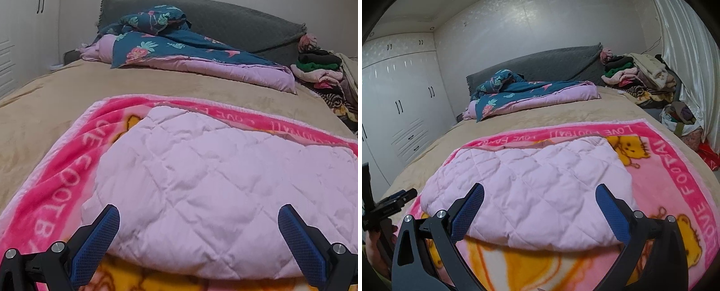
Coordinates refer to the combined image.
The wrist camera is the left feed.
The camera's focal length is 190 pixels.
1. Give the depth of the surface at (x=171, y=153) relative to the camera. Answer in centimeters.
27.2 centimeters
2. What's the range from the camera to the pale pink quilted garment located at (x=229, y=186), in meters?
0.228 meters
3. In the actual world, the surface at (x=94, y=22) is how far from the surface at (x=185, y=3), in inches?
44.0 inches
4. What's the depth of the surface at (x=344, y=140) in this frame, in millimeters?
593 millimeters
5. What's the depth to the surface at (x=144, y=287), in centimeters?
19.0 centimeters
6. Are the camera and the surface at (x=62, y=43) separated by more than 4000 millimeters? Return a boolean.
false
